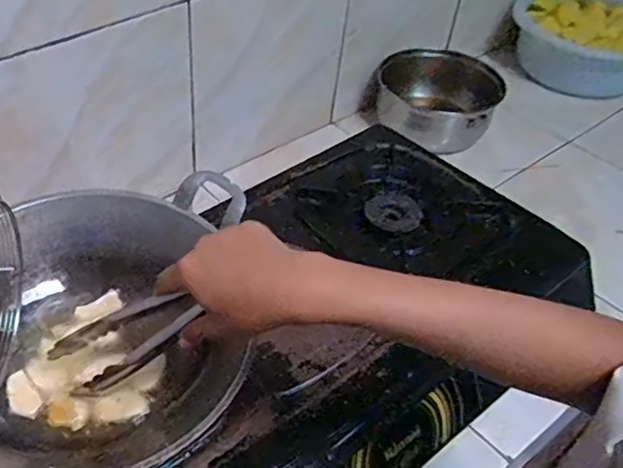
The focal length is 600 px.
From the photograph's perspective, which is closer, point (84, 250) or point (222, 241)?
point (222, 241)

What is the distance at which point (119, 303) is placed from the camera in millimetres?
579

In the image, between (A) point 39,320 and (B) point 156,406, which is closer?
(B) point 156,406

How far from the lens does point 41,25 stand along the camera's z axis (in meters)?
0.624

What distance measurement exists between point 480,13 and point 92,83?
855 millimetres

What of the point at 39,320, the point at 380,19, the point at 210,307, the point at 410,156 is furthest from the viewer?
the point at 380,19

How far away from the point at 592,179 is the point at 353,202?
0.554 meters

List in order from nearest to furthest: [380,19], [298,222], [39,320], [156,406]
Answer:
[156,406] → [39,320] → [298,222] → [380,19]

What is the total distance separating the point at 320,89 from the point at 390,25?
0.405 meters

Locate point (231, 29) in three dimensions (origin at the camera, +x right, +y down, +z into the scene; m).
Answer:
(-0.117, -0.284, 0.841)

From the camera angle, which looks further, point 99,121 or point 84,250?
point 99,121

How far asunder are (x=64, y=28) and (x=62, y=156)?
17.9cm

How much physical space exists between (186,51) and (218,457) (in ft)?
1.773

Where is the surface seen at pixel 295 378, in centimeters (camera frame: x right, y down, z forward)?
(-1.9, 14.3, 59.2)

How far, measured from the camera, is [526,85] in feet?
4.122

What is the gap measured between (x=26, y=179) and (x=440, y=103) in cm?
79.1

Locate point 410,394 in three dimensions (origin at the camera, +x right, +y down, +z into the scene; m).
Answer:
(0.093, 0.160, 0.611)

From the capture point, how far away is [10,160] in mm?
700

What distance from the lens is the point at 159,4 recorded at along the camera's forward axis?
0.714 metres

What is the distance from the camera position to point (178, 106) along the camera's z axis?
2.807 feet

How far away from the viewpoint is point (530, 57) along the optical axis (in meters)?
1.315

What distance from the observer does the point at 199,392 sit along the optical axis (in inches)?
20.04

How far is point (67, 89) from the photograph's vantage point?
71.7 cm
